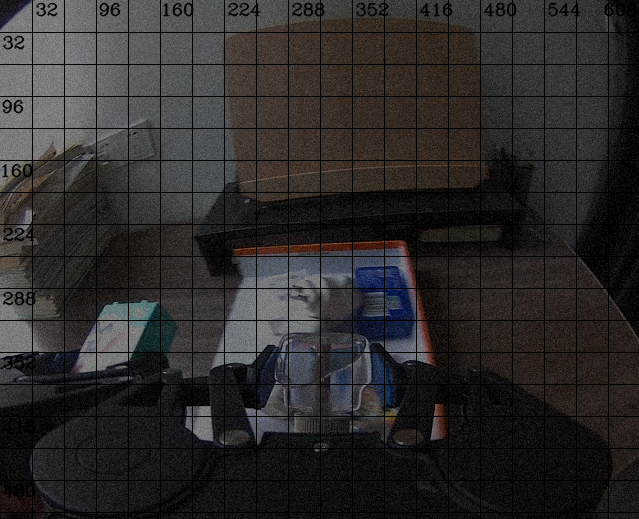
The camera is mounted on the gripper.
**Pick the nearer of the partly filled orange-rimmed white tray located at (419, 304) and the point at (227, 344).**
the partly filled orange-rimmed white tray located at (419, 304)

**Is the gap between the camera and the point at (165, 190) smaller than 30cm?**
no

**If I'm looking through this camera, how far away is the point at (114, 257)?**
54.8cm

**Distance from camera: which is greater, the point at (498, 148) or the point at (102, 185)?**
the point at (102, 185)

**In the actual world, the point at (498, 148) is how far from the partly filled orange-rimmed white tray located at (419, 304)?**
40.7cm

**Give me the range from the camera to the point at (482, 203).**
38.5cm

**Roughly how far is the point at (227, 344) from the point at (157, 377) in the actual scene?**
27.0cm

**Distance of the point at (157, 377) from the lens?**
8.2cm

